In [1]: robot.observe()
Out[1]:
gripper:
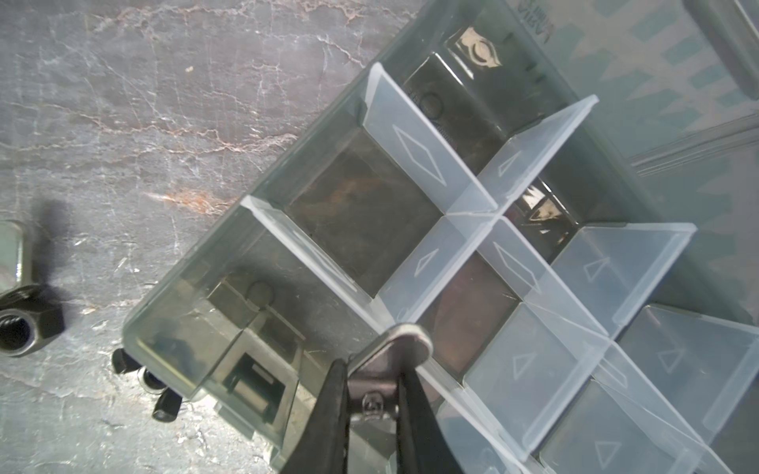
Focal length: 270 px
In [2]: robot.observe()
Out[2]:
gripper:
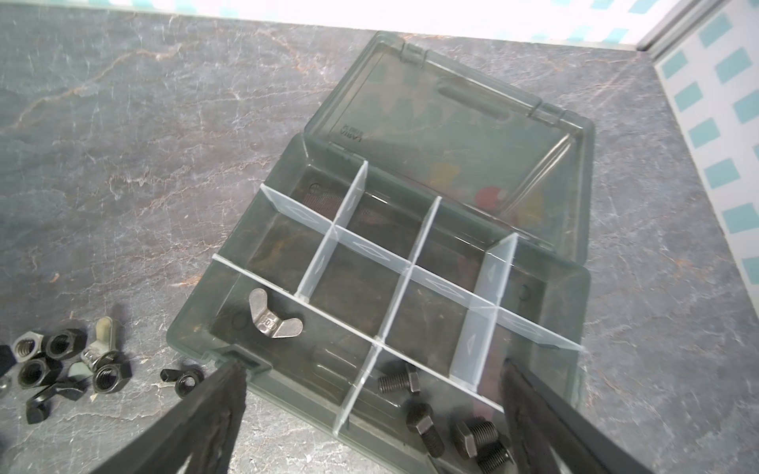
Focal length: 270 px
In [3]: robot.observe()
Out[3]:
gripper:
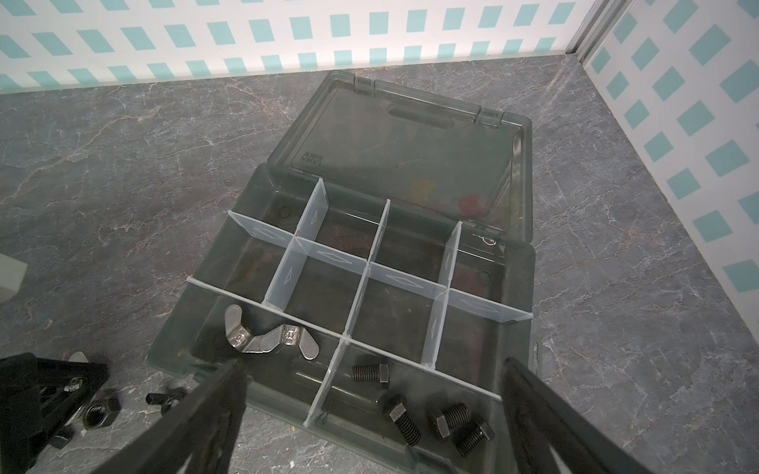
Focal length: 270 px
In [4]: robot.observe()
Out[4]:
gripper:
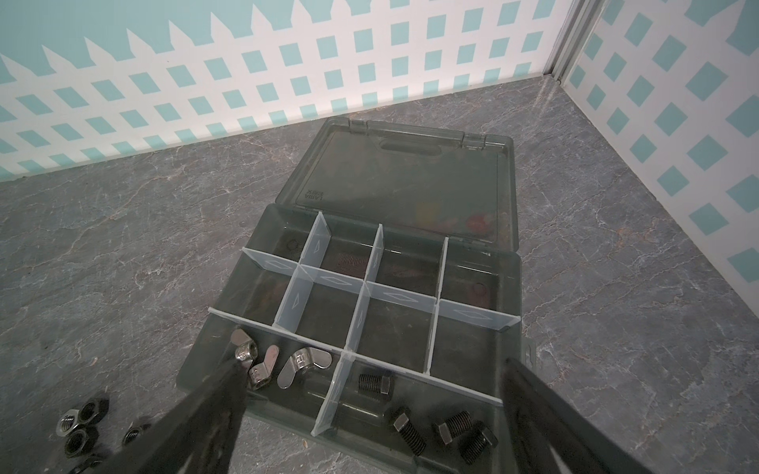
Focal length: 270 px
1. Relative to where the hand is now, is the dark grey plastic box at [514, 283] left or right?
right
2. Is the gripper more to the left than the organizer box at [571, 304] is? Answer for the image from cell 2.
Yes.
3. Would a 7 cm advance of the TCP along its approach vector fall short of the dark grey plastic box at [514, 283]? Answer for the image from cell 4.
Yes.
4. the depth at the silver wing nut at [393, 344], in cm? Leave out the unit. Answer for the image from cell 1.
8.0
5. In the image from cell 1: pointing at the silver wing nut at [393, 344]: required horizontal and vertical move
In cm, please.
0.6 right, then 2.3 up
